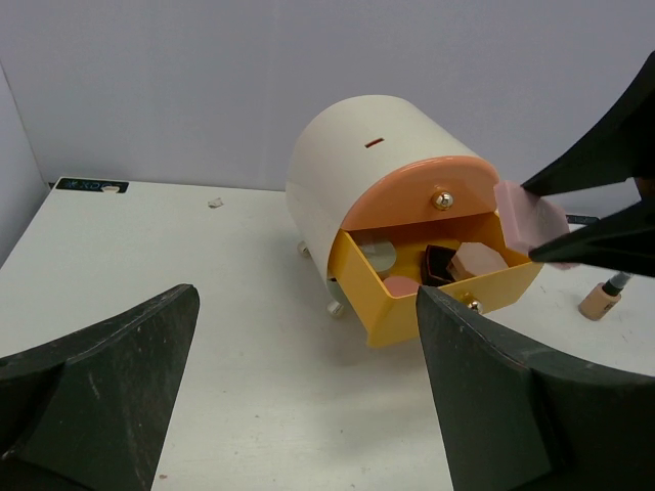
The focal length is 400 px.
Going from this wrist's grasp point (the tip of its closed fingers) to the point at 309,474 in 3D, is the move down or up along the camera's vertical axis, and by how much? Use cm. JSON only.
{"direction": "down", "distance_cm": 21.2}

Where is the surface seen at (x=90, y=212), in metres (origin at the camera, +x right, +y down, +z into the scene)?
(-0.367, -0.060, 0.638)

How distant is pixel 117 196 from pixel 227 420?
0.439 meters

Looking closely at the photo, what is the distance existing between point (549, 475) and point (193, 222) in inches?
25.40

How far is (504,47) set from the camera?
2.057 ft

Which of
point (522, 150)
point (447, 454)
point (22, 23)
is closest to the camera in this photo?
point (447, 454)

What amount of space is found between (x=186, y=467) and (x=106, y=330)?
14.24 inches

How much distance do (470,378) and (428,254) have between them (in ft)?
1.398

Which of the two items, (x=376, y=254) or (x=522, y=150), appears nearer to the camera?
(x=376, y=254)

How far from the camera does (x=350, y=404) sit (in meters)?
0.470

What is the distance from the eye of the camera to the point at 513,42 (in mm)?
622

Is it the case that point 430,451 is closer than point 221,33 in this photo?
Yes

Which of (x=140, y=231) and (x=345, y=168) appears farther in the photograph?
(x=140, y=231)

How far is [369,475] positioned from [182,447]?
19.5 centimetres

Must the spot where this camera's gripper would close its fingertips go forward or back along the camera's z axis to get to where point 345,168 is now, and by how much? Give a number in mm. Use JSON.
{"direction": "forward", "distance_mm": 293}

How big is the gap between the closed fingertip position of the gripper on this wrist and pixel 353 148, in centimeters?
32.9

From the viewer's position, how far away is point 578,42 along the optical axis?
0.633m

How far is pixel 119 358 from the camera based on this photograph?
0.094 meters

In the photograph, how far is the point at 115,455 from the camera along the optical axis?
93 mm

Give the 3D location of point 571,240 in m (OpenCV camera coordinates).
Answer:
(0.158, -0.005, 0.250)

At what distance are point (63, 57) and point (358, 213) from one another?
1.622 ft

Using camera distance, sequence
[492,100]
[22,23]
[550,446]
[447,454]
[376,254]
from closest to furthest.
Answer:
[550,446], [447,454], [376,254], [22,23], [492,100]

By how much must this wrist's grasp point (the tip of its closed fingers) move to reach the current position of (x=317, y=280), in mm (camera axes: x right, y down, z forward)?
(2, 30, 458)

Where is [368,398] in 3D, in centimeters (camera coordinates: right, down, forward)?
(5.9, 17.8, 47.9)

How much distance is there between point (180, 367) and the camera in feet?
0.446

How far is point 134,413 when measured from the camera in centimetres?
10.2

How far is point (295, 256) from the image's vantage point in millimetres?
638
